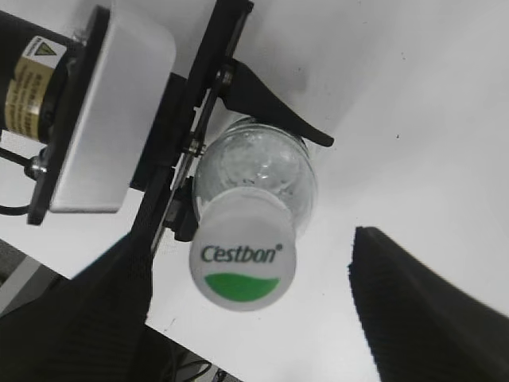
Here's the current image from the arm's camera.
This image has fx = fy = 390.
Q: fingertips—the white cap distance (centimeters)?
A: 1.0 cm in a straight line.
